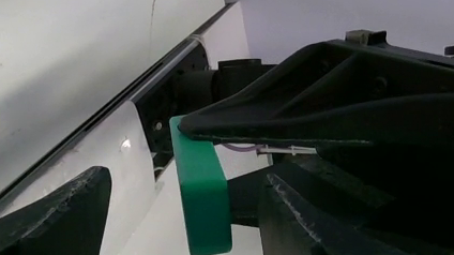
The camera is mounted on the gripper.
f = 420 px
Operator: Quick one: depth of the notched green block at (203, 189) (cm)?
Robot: About 13.3 cm.
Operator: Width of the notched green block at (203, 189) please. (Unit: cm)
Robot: About 1.5 cm.
